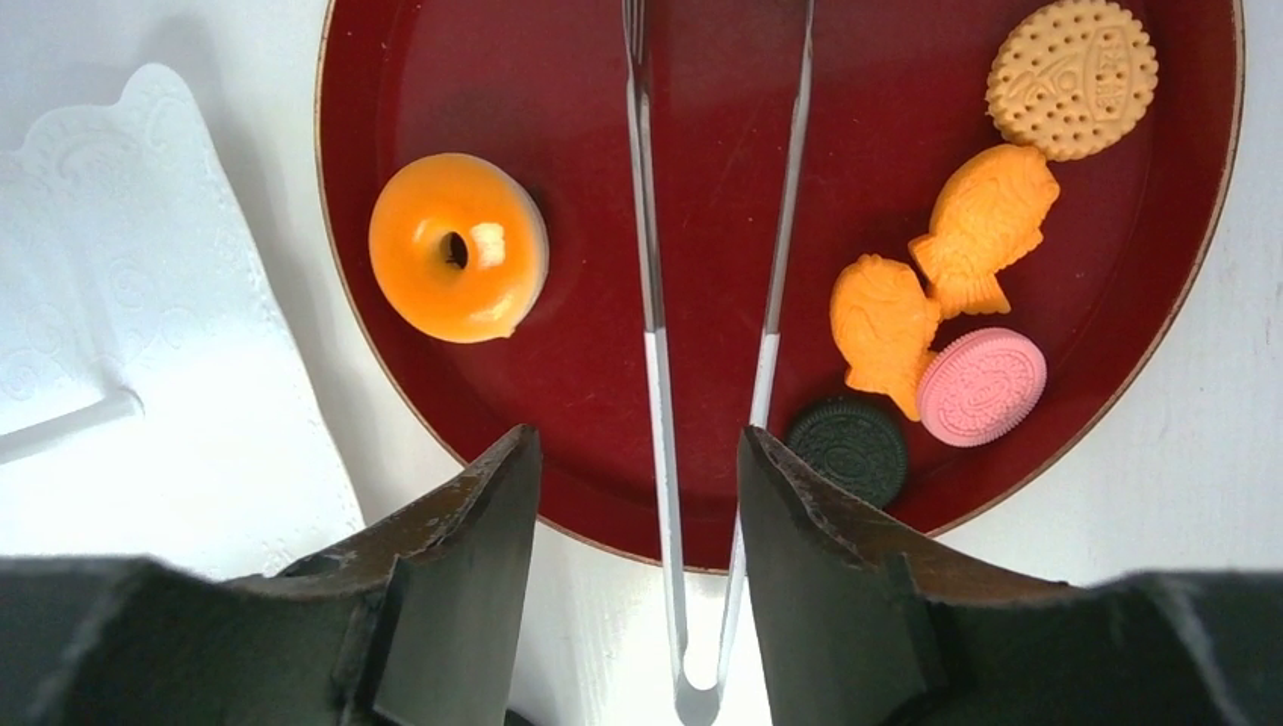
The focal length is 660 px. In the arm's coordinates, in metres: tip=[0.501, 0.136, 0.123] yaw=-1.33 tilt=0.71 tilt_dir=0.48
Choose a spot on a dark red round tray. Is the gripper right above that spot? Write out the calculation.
Dark red round tray: pixel (575, 365)
Spot straight below the gripper: (697, 348)
Offset right in the image ≈ -0.051 m
Offset up in the image ≈ -0.009 m
Image right, in the arm's axes = (cos(yaw), sin(yaw)) = (cos(-1.33), sin(-1.33)) = (0.238, -0.971)
Image up, in the arm's axes = (-sin(yaw), cos(yaw)) = (0.971, 0.238)
Move = offset right × image right + offset up × image up = -0.051 × (0.238, -0.971) + (-0.009) × (0.971, 0.238) = (-0.021, 0.047) m
New position = tip + move = (0.501, 0.136) + (-0.021, 0.047) = (0.480, 0.183) m
Distance to move = √((-0.021)² + 0.047²) = 0.051 m
Lined up (within 0.02 m)? 0.051 ≥ 0.02, so no
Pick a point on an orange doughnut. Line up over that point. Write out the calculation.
Orange doughnut: pixel (457, 247)
Spot straight below the gripper: (697, 348)
Offset right in the image ≈ -0.087 m
Offset up in the image ≈ 0.040 m
Image right, in the arm's axes = (cos(yaw), sin(yaw)) = (cos(-1.33), sin(-1.33)) = (0.238, -0.971)
Image up, in the arm's axes = (-sin(yaw), cos(yaw)) = (0.971, 0.238)
Move = offset right × image right + offset up × image up = -0.087 × (0.238, -0.971) + 0.040 × (0.971, 0.238) = (0.018, 0.094) m
New position = tip + move = (0.501, 0.136) + (0.018, 0.094) = (0.519, 0.230) m
Distance to move = √(0.018² + 0.094²) = 0.096 m
Already lined up (within 0.02 m)? 0.096 ≥ 0.02, so no
